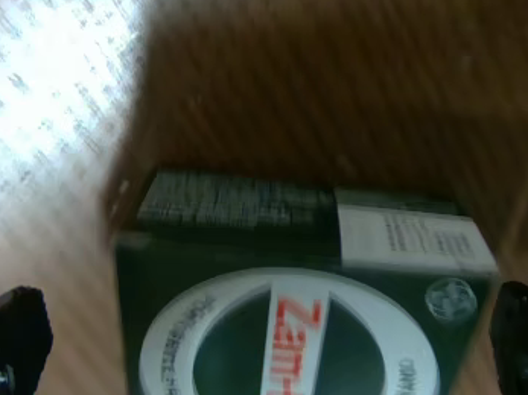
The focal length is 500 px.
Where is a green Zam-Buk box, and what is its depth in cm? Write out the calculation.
Location: (303, 292)
Endpoints: (119, 289), (489, 289)
Size in the image = 489 - 119 = 370 px
Actual size ≈ 6.1 cm
Depth = focal length × actual size / size in the image = 500 × 6.1 / 370 = 8.2 cm
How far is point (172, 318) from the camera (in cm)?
8.6
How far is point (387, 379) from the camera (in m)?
0.088
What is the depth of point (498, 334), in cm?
8.1
